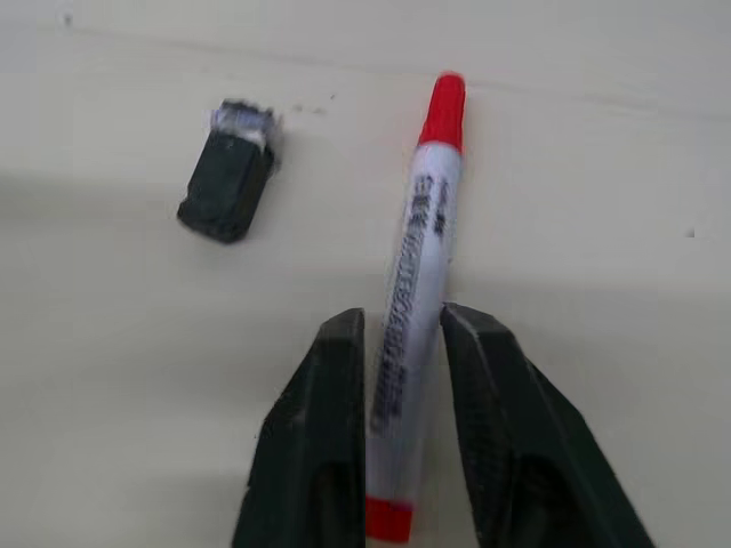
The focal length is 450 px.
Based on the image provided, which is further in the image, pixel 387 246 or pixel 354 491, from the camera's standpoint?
pixel 387 246

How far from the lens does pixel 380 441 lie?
0.095 m

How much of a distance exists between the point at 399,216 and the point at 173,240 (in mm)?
66

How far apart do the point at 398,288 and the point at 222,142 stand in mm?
64

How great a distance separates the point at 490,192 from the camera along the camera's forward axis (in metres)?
0.140

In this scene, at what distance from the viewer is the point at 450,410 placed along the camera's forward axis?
108 millimetres

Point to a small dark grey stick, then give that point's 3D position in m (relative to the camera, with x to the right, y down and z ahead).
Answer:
(227,175), at (-0.036, -0.027, 0.123)

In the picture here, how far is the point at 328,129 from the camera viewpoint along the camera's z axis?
0.480ft

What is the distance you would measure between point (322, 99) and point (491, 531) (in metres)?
0.132

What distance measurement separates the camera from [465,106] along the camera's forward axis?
0.154 m

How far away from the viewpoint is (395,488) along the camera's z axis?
0.092 metres

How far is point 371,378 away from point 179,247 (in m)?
0.067

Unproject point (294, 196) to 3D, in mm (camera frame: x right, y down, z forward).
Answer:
(-20, -23, 136)

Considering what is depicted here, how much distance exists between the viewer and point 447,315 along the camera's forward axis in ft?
0.308

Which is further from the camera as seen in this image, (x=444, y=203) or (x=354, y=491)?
(x=444, y=203)

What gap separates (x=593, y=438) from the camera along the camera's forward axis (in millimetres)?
64

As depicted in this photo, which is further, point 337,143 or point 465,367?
point 337,143

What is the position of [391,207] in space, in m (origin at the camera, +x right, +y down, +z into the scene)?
(0.010, -0.020, 0.135)
